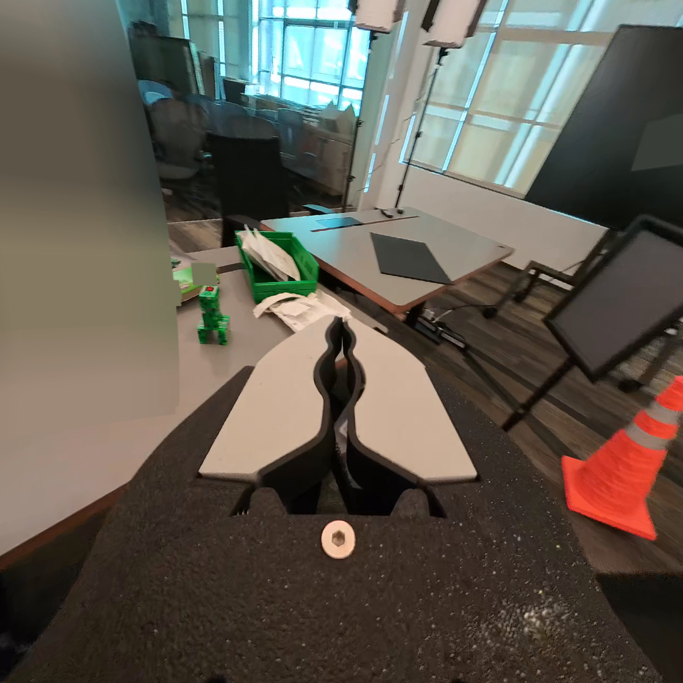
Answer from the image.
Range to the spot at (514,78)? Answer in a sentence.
From the viewpoint of this photo, the spot at (514,78) is 10.1ft away.

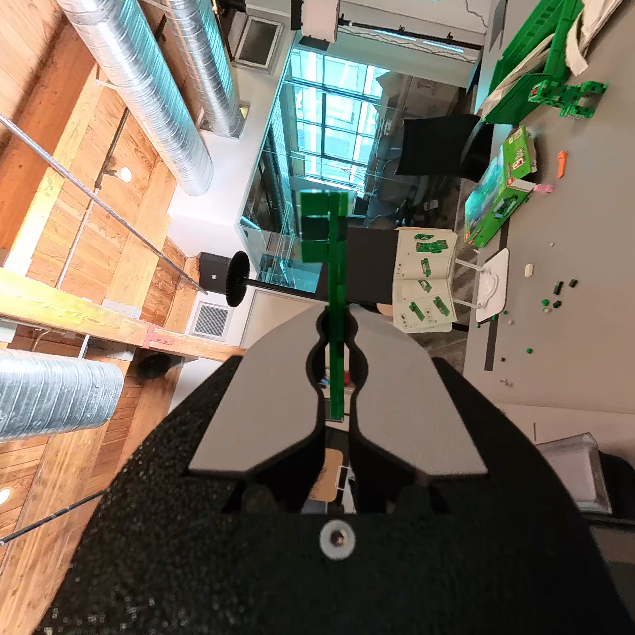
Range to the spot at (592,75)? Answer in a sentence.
From the viewpoint of this photo, the spot at (592,75) is 2.5ft away.

